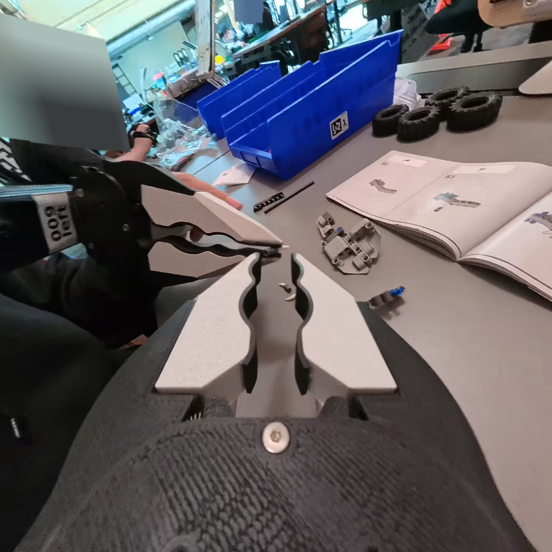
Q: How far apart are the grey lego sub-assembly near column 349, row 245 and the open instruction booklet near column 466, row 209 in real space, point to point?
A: 4.2 inches
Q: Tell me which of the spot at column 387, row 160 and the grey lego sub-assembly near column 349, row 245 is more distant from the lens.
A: the spot at column 387, row 160
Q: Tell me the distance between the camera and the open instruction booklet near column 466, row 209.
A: 8.5 inches
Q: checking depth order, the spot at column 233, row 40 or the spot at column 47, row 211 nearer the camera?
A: the spot at column 47, row 211
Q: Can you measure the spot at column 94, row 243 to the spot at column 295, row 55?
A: 148.1 inches
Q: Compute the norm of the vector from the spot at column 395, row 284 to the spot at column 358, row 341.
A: 6.3 inches
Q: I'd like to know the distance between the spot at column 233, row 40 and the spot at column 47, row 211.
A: 197.8 inches
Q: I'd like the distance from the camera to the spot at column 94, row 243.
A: 7.2 inches
